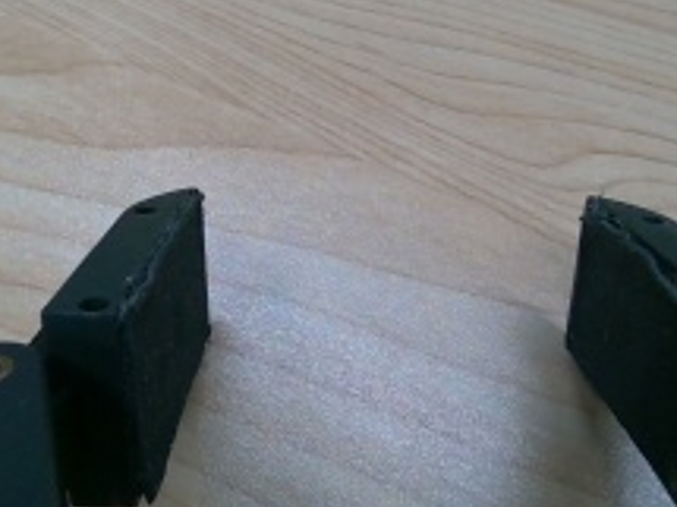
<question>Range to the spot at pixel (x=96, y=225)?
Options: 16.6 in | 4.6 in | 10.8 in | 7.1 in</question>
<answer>4.6 in</answer>
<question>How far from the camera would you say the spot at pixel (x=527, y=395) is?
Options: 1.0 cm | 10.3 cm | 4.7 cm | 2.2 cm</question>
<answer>10.3 cm</answer>
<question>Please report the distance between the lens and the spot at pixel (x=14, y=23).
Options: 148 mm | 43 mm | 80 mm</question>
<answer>148 mm</answer>
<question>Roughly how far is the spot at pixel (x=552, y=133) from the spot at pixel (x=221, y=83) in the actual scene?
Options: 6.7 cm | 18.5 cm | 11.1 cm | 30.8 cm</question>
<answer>6.7 cm</answer>
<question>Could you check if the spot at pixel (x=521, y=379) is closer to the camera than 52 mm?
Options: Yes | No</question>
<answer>No</answer>
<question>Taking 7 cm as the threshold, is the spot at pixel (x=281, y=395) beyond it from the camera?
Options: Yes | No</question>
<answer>Yes</answer>
